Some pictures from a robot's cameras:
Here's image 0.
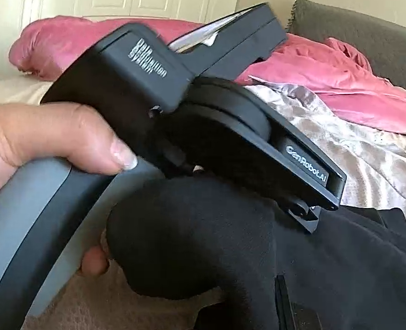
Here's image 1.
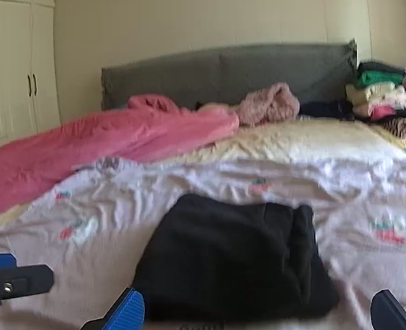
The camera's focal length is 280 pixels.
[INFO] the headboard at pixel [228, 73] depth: 214 centimetres.
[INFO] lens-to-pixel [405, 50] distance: 189 centimetres.
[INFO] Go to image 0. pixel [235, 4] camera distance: 254 centimetres.
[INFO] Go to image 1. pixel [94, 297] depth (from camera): 30 centimetres.
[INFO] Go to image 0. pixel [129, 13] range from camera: 191 centimetres.
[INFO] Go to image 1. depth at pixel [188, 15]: 230 centimetres.
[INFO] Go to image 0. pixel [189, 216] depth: 9 centimetres.
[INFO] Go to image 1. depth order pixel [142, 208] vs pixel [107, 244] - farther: Pixel [142, 208].
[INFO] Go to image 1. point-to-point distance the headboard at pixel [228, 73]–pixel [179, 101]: 45 centimetres.
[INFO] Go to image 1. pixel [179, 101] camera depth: 226 centimetres.
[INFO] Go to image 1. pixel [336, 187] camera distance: 50 centimetres.
